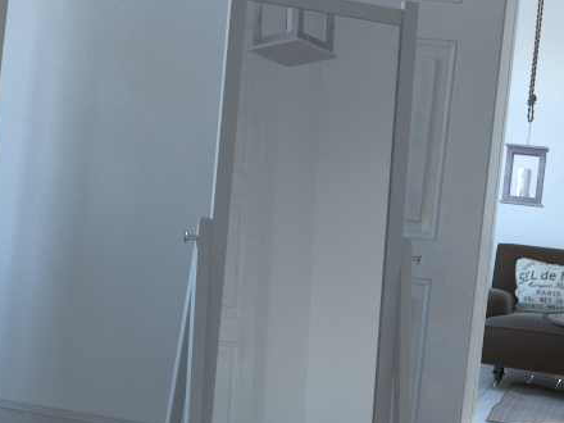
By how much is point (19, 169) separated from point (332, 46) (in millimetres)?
1553

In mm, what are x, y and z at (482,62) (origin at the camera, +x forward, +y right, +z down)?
(3365, 599, -446)

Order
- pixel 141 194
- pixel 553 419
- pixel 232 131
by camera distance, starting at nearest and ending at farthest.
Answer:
1. pixel 232 131
2. pixel 141 194
3. pixel 553 419

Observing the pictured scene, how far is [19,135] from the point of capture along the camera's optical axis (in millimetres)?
3942

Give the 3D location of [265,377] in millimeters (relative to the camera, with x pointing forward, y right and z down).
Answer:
(2701, -37, 393)

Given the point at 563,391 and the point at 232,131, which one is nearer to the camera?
the point at 232,131

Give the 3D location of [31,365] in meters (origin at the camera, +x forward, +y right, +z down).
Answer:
(3.91, -0.85, 0.52)

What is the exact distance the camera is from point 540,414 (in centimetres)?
570

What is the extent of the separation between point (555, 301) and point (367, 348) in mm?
4217

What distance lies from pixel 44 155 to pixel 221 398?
1.55 meters

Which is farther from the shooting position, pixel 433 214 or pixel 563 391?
pixel 563 391

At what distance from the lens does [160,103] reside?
3786 millimetres

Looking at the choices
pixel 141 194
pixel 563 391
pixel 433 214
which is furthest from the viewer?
pixel 563 391

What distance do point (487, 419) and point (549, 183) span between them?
2.30 meters

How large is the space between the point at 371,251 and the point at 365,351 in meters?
0.25

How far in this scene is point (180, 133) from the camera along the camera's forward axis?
12.3ft

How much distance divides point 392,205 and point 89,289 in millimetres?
1412

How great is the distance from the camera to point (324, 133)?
2.78m

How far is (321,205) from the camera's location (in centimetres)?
277

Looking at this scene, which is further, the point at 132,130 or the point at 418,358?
the point at 132,130

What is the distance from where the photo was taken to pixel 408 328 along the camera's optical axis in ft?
9.14

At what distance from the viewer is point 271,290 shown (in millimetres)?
2718

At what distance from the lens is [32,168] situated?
3.93 meters
